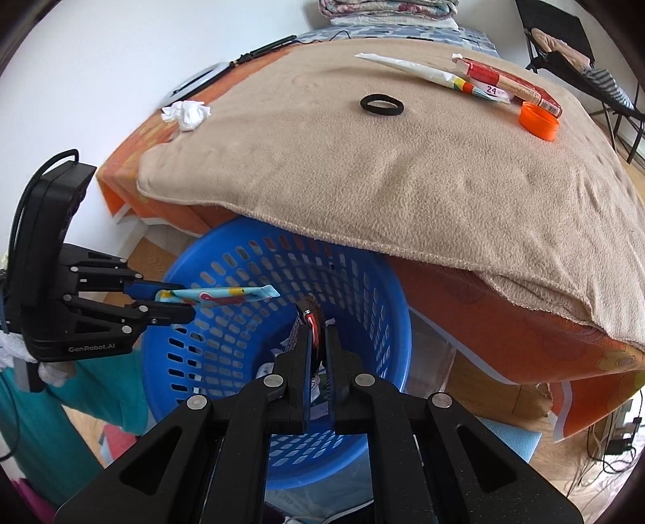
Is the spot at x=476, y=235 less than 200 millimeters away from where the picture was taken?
yes
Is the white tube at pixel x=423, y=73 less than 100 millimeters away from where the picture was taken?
no
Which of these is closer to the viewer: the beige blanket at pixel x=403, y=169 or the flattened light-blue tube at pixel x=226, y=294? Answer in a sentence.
Out of the beige blanket at pixel x=403, y=169 and the flattened light-blue tube at pixel x=226, y=294, closest to the camera is the beige blanket.
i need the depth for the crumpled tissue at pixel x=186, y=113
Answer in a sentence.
From the look of it, the crumpled tissue at pixel x=186, y=113 is 256 millimeters from the camera.
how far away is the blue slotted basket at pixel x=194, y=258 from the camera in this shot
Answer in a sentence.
The camera depth at the blue slotted basket at pixel x=194, y=258 is 247 millimeters.
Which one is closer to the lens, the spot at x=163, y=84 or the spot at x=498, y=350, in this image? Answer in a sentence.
Of the spot at x=163, y=84 and the spot at x=498, y=350, the shallower in depth is the spot at x=498, y=350.
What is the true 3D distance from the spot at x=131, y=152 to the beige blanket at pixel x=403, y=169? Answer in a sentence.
Between the spot at x=131, y=152 and the beige blanket at pixel x=403, y=169, the distance is 582 millimeters.
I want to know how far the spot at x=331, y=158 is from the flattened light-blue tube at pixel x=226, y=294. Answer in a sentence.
The spot at x=331, y=158 and the flattened light-blue tube at pixel x=226, y=294 are 128 millimeters apart.
